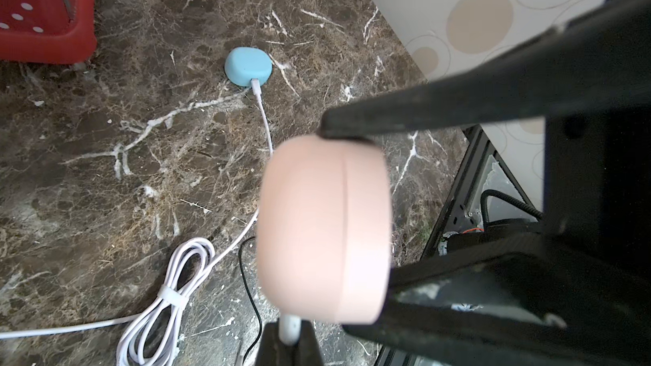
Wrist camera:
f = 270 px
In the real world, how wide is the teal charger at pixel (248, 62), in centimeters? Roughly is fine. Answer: Approximately 6 centimeters.
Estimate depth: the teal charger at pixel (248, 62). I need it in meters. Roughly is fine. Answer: Approximately 0.33 meters.
